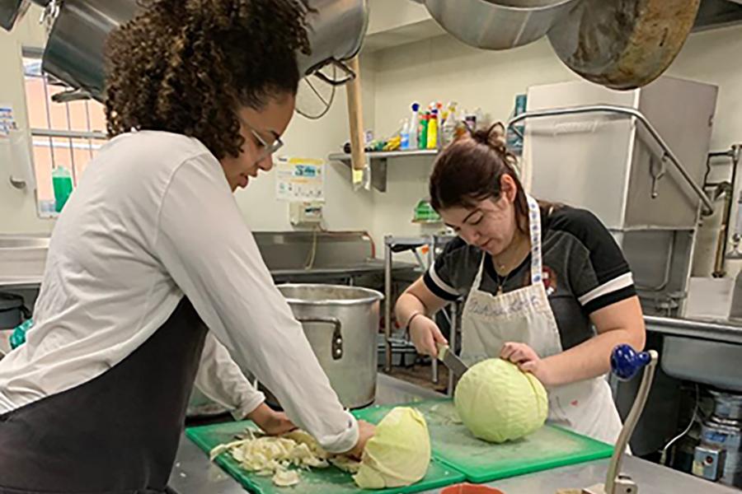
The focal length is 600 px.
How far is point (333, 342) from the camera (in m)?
1.187
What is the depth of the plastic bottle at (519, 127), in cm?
300.8
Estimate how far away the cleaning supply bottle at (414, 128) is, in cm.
399.8
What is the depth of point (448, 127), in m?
3.789
